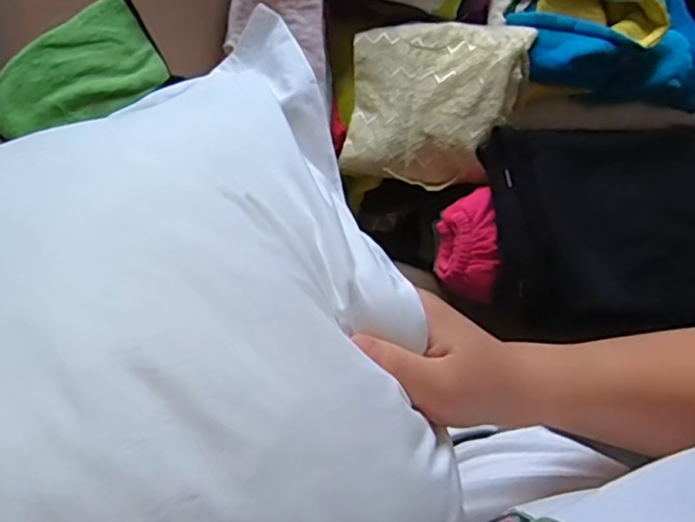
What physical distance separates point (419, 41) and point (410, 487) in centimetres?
64.3

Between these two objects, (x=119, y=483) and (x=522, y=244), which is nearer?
(x=119, y=483)

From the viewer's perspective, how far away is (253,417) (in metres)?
0.238

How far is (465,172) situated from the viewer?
792mm

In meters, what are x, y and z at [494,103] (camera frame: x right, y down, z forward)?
(0.178, -0.195, 0.759)

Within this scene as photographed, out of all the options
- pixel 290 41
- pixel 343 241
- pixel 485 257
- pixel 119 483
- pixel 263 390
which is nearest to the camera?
pixel 119 483

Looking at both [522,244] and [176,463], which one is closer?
[176,463]

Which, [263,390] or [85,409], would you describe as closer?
[85,409]

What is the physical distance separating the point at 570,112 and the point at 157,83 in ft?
1.786

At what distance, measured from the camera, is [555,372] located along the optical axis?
1.179 ft

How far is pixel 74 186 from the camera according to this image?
0.290 metres

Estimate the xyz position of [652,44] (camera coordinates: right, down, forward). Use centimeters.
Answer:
(39.3, -28.4, 81.8)

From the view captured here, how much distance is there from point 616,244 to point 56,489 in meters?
0.720

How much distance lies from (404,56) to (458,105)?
9.6cm

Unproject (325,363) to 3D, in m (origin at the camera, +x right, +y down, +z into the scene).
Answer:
(-0.010, 0.043, 0.263)

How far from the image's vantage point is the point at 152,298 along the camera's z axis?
0.244m

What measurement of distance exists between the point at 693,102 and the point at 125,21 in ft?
2.397

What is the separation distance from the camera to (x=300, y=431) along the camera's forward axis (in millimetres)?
246

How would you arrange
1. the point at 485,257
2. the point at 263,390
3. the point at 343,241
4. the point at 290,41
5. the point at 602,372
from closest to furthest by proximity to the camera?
the point at 263,390 → the point at 343,241 → the point at 602,372 → the point at 290,41 → the point at 485,257

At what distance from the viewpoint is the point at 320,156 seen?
41.0 centimetres

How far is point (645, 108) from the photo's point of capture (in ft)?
2.762

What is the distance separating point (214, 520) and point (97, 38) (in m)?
0.526

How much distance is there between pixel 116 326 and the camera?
232 mm
